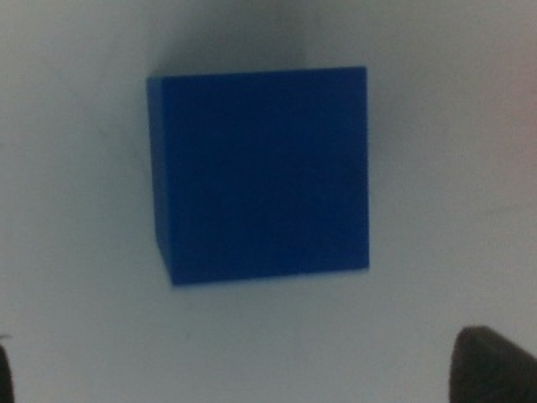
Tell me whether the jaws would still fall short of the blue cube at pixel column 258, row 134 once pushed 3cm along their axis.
Yes.

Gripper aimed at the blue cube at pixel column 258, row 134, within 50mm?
Yes.

